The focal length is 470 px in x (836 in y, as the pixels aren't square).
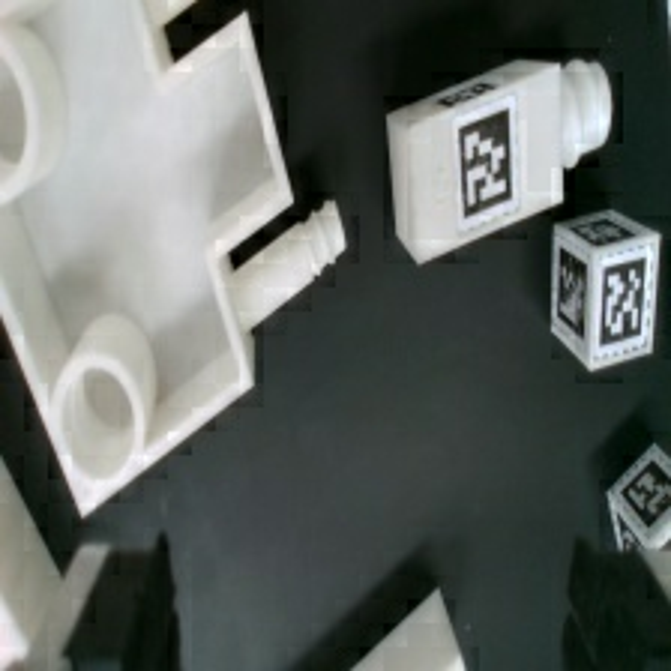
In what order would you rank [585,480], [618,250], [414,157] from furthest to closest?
1. [585,480]
2. [618,250]
3. [414,157]

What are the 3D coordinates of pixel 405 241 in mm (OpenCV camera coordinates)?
(27, -21, 197)

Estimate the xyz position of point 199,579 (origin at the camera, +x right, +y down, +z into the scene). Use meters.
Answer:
(-0.068, 0.068, 0.229)

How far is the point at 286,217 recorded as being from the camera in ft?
0.67

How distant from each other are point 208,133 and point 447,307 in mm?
116

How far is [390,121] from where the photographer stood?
0.20 metres

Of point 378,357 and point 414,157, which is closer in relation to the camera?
point 414,157

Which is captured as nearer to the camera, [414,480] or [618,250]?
[618,250]

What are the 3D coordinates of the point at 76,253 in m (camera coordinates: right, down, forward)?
(-0.105, -0.017, 0.189)

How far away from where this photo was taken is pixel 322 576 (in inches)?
9.49

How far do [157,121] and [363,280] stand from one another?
3.69 inches

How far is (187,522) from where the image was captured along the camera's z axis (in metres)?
0.22

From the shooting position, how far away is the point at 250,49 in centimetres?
16.2

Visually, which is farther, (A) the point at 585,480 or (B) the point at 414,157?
(A) the point at 585,480

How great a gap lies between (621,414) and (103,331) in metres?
0.25

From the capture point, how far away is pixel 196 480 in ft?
0.72

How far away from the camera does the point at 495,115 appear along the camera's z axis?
0.18m

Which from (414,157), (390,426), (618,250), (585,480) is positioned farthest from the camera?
(585,480)

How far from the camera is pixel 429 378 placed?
230 millimetres

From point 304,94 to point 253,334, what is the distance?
0.206 ft

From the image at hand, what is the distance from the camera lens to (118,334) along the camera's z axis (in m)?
0.19

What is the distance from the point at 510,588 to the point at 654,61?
165 millimetres

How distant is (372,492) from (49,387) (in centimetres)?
14.2
